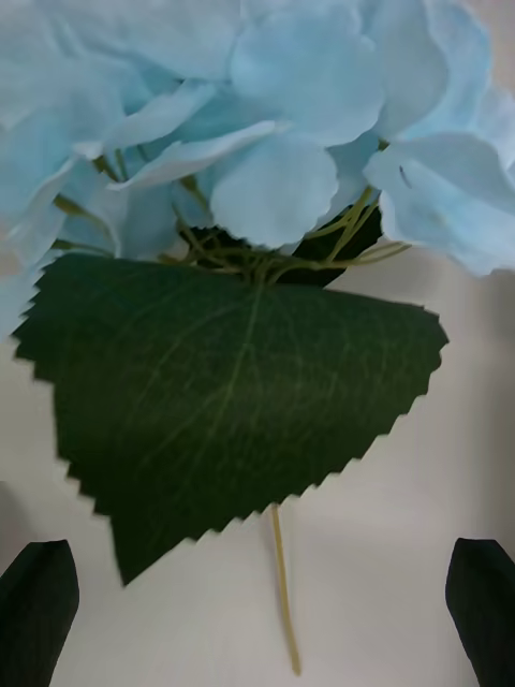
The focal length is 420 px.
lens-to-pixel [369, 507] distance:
191 mm
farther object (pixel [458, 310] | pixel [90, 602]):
Pixel [90, 602]
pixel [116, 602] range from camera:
215 mm
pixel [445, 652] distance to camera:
204 mm
